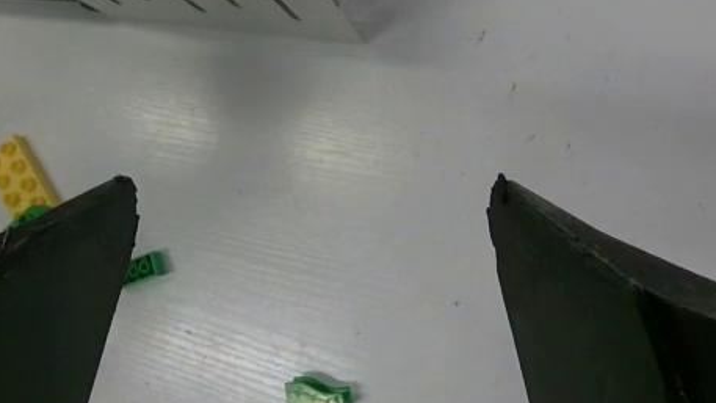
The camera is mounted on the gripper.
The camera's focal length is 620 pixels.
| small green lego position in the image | (321, 399) |
